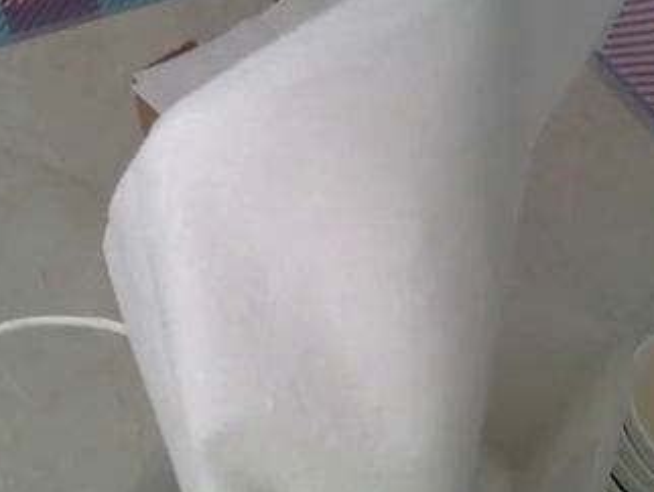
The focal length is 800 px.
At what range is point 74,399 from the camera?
50.7cm

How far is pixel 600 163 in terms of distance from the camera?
64.9 centimetres

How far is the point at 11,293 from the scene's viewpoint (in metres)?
0.546

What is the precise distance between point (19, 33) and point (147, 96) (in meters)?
0.255

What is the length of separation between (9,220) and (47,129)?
89 mm

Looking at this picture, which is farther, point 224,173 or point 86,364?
point 86,364

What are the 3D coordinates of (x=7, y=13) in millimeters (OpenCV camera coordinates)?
(-292, -212, 724)

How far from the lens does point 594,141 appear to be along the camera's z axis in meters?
0.661

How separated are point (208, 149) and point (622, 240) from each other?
0.599 meters

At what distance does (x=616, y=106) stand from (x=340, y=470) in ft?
2.269

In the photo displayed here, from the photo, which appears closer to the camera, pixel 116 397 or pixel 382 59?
pixel 382 59

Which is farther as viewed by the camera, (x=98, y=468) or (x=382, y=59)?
(x=98, y=468)

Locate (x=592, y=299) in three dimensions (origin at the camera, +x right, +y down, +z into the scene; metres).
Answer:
(0.191, 0.039, 0.577)

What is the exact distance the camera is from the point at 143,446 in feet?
1.623

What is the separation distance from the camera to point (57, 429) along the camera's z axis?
49.6 centimetres

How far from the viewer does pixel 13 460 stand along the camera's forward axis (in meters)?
0.483

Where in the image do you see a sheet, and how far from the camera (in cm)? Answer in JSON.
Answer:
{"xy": [356, 318], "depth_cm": 5.4}

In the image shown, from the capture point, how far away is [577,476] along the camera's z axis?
248mm
